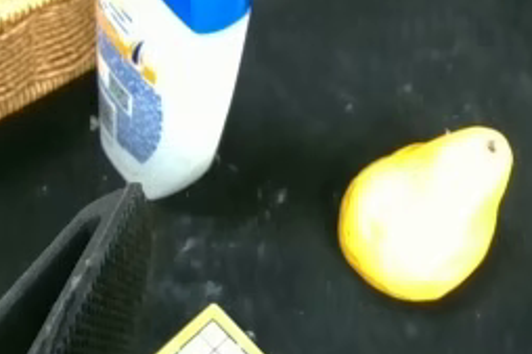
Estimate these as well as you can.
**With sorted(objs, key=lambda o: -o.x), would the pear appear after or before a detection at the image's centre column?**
Before.

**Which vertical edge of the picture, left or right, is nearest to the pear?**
Right.

